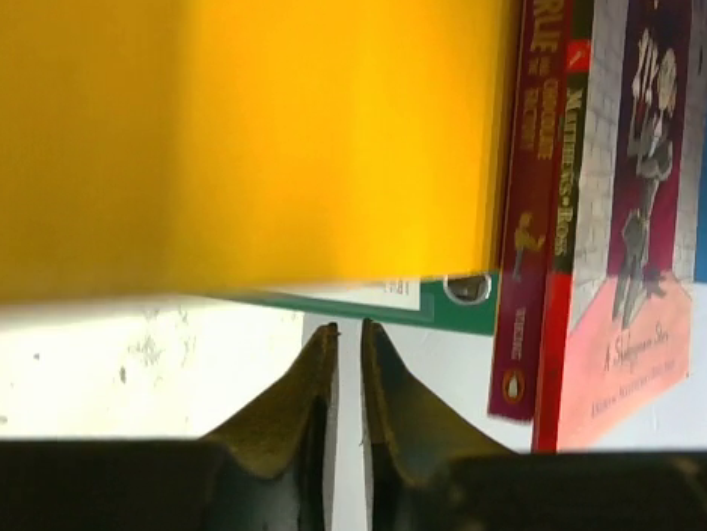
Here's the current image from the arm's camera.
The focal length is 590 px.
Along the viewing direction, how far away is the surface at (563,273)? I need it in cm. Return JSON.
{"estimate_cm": 14}
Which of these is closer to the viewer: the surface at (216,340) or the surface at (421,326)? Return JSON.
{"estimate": "surface at (421,326)"}
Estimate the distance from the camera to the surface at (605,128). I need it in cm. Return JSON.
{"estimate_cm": 15}
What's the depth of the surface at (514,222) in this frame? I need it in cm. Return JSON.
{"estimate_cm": 16}
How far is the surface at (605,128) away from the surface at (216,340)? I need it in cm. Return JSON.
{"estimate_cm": 42}
